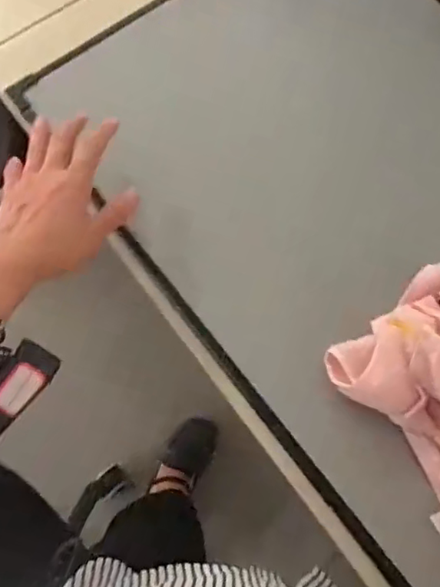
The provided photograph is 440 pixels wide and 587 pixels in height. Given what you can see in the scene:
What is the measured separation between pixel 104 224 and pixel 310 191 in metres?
0.279

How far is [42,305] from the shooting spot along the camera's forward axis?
4.051 ft

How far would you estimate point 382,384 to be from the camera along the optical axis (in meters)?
0.461

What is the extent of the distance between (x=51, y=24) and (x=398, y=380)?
541 mm

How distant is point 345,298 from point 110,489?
2.332ft

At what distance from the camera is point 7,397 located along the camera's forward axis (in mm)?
407

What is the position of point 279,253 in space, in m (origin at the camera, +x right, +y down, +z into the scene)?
(0.070, -0.048, 0.677)

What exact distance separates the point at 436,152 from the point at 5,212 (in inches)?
18.03

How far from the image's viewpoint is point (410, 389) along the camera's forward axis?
1.514 feet

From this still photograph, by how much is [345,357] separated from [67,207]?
251 mm

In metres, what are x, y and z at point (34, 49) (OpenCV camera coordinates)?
(-0.210, -0.279, 0.669)

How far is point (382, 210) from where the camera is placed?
0.671 metres

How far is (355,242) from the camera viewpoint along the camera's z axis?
2.228 ft

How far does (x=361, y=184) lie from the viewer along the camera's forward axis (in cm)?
67.2

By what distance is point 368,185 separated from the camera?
2.202ft

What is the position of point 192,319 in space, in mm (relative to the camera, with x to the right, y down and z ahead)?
(-23, 21, 527)

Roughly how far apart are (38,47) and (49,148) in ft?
0.782

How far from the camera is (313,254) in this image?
2.227ft
